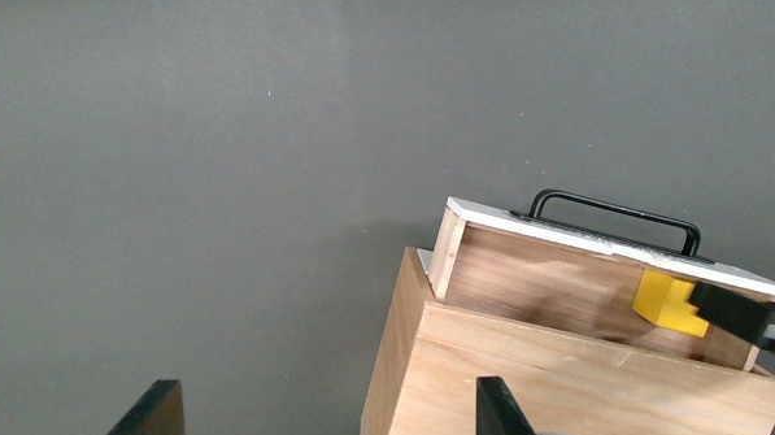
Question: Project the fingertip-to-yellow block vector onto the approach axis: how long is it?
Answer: Roughly 309 mm.

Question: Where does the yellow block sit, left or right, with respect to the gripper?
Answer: Right.

